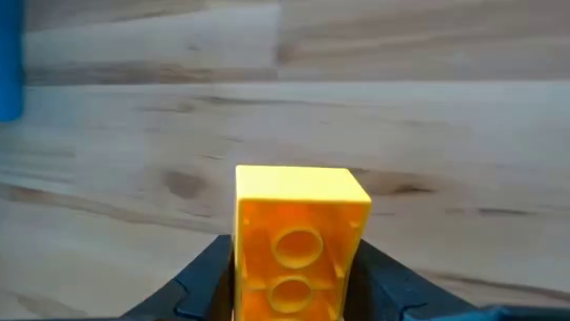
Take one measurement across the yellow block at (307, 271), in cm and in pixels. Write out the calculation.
Real span ≈ 2.8 cm
Endpoints: (236, 270), (348, 273)
Span in pixels = √((348 − 236)² + (273 − 270)²) = 112 px
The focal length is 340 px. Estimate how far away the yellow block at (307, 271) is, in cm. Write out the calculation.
Depth = focal length × real span ÷ span in pixels = 340 × 2.8 ÷ 112 = 8.5 cm
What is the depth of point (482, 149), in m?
0.157
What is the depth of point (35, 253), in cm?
30.6
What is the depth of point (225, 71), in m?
0.210
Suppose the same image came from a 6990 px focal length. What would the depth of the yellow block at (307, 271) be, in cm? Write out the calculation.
Depth = focal length × real span ÷ span in pixels = 6990 × 2.8 ÷ 112 = 174.8 cm
